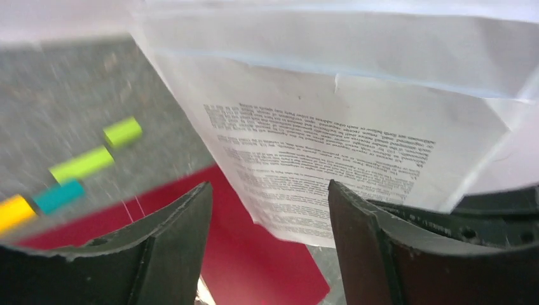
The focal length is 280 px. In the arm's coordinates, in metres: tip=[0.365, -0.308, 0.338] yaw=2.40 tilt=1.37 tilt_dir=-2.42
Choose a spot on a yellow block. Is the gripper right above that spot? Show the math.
Yellow block: pixel (17, 213)
Going straight down, the gripper lands at: (168, 253)
Gap right in the image ≈ -0.188 m
Gap up in the image ≈ 0.034 m
Image right, in the arm's axes = (cos(yaw), sin(yaw)) = (cos(2.40), sin(2.40)) = (-0.737, 0.675)
Image up, in the arm's axes = (-sin(yaw), cos(yaw)) = (-0.675, -0.737)
Move = gap right × image right + gap up × image up = -0.188 × (-0.737, 0.675) + 0.034 × (-0.675, -0.737) = (0.116, -0.152) m
New position = tip + move = (0.365, -0.308) + (0.116, -0.152) = (0.481, -0.460) m
Distance to move = √(0.116² + (-0.152)²) = 0.191 m
Lined up (within 0.02 m)? 0.191 ≥ 0.02, so no
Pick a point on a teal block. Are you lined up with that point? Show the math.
Teal block: pixel (62, 194)
Going straight down, the gripper lands at: (168, 253)
Gap right in the image ≈ -0.151 m
Gap up in the image ≈ 0.064 m
Image right, in the arm's axes = (cos(yaw), sin(yaw)) = (cos(2.40), sin(2.40)) = (-0.737, 0.675)
Image up, in the arm's axes = (-sin(yaw), cos(yaw)) = (-0.675, -0.737)
Move = gap right × image right + gap up × image up = -0.151 × (-0.737, 0.675) + 0.064 × (-0.675, -0.737) = (0.068, -0.149) m
New position = tip + move = (0.365, -0.308) + (0.068, -0.149) = (0.433, -0.457) m
Distance to move = √(0.068² + (-0.149)²) = 0.164 m
Lined up (within 0.02 m)? 0.164 ≥ 0.02, so no
